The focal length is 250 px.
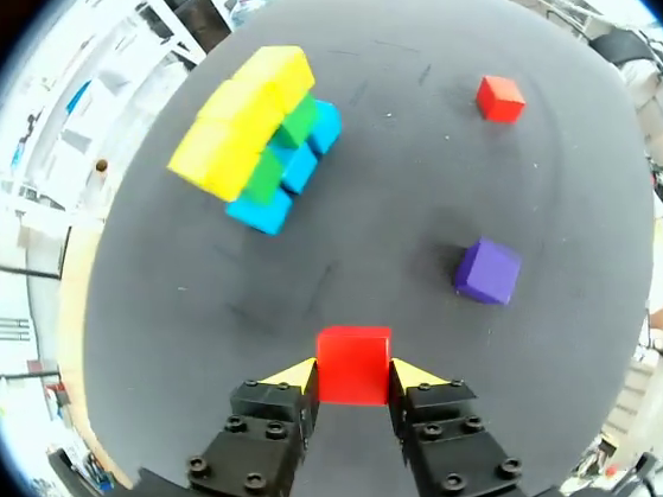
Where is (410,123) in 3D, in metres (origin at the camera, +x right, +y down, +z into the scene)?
(0.062, -0.103, 0.179)

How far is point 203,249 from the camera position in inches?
7.91

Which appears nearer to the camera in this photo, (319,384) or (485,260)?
(319,384)

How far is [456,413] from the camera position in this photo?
0.060 m

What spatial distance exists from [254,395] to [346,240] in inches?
4.82

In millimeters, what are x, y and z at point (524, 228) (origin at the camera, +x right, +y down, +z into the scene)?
(143, -18, 146)

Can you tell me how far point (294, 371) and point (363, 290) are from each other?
8.7 centimetres

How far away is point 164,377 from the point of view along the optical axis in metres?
0.191

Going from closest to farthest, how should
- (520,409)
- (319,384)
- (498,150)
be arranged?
(319,384) < (520,409) < (498,150)

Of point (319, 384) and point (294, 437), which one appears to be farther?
point (319, 384)

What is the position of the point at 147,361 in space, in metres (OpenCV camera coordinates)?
(-0.208, 0.117, 0.200)

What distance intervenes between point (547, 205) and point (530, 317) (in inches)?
3.61

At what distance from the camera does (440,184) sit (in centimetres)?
16.6

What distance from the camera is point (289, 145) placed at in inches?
6.17

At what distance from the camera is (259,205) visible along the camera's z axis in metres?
0.156

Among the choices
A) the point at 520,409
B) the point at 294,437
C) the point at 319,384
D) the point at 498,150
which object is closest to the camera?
the point at 294,437

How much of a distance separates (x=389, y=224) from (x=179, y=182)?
0.218 metres

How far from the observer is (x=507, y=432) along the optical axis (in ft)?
0.388

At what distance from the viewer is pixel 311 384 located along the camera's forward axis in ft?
0.281

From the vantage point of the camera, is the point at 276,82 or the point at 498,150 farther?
the point at 498,150

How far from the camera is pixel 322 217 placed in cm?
18.0

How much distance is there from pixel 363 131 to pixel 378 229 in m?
0.085

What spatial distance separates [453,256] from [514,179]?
0.086 m
